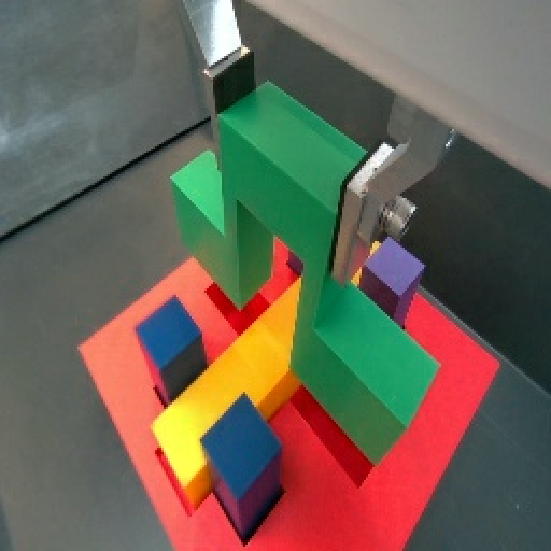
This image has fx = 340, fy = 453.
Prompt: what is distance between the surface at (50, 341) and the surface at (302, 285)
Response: 29.3 centimetres

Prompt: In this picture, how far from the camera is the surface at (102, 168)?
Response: 44.5 centimetres

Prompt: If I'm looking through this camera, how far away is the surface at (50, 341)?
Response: 32.6 centimetres

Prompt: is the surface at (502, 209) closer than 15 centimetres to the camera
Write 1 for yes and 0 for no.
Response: 0

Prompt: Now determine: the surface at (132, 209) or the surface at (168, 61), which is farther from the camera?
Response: the surface at (168, 61)

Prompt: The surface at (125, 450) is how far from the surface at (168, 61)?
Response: 41.3 centimetres

